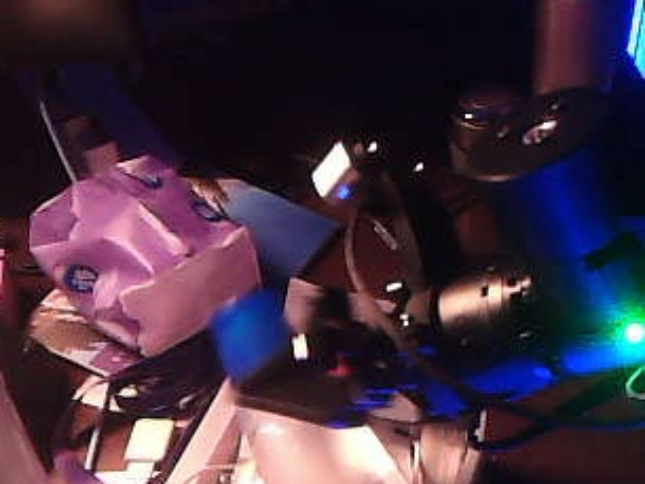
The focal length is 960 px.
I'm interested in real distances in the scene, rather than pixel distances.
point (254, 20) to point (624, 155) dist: 0.77 meters
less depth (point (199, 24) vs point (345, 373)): Point (345, 373)
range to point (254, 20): 1.05 meters
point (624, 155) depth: 0.34 meters
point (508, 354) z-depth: 0.39 meters
